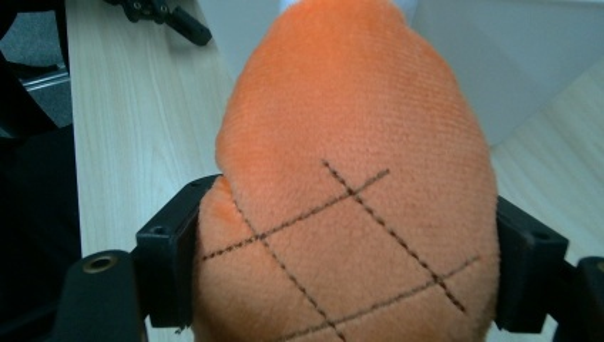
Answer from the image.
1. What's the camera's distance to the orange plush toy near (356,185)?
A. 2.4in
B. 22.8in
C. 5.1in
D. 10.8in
A
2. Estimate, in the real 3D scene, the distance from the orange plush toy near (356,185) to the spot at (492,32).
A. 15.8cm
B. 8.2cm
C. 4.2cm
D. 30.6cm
A
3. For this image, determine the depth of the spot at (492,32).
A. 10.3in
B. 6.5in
B
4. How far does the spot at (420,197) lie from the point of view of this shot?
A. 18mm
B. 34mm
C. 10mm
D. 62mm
D
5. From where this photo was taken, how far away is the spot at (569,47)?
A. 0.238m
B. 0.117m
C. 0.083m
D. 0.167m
D
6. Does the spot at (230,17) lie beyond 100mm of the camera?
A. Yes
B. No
A
